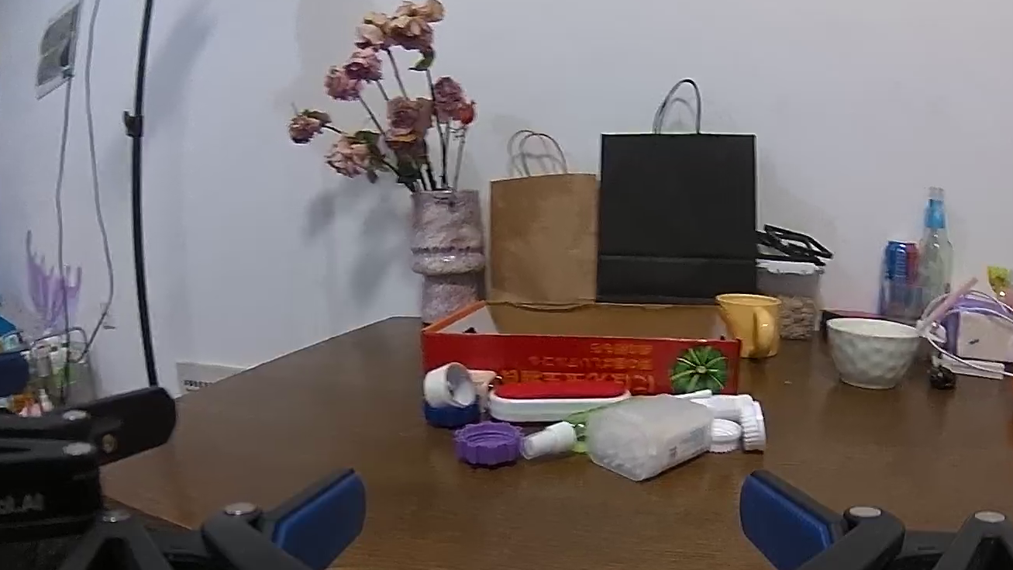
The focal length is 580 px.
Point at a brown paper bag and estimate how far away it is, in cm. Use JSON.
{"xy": [542, 237], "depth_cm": 98.3}
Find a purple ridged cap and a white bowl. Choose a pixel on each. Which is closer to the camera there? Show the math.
Purple ridged cap: pixel (486, 443), depth ~ 43.2 cm
White bowl: pixel (872, 351), depth ~ 58.1 cm
Compare the depths: 43.2 < 58.1
Answer: purple ridged cap
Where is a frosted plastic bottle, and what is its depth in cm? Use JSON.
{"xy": [649, 437], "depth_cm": 41.0}
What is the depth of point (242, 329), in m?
1.285
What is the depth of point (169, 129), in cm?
123.9
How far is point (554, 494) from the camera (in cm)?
39.6
